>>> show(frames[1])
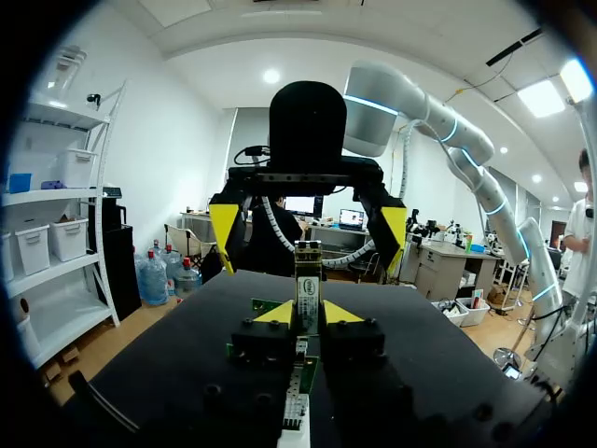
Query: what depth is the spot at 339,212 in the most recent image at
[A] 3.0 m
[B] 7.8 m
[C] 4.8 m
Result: A
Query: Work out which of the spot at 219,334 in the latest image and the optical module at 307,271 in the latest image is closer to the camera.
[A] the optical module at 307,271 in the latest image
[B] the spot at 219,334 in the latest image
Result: A
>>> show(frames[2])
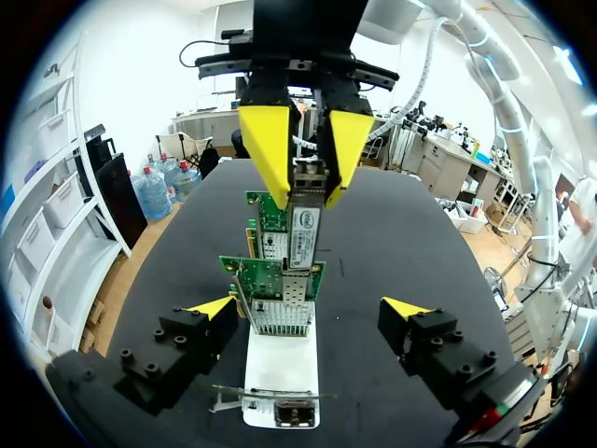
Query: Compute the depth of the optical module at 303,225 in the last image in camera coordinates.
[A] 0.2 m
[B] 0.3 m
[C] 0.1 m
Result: C
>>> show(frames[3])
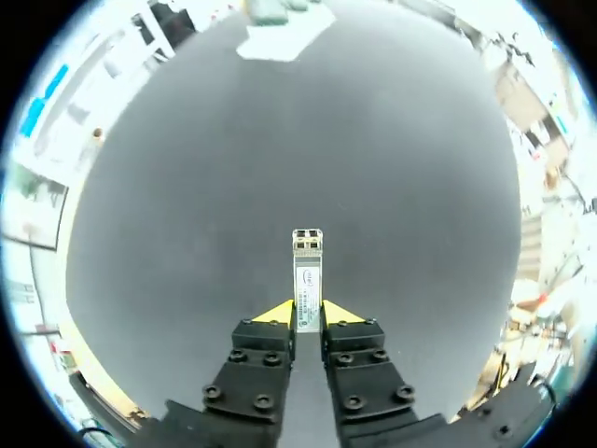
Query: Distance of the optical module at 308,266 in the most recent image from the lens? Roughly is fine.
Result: 0.1 m
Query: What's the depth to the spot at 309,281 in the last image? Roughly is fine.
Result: 0.1 m
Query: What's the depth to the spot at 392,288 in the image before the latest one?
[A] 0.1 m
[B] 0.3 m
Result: B
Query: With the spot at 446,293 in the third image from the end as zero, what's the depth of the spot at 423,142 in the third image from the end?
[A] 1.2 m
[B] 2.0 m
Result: A
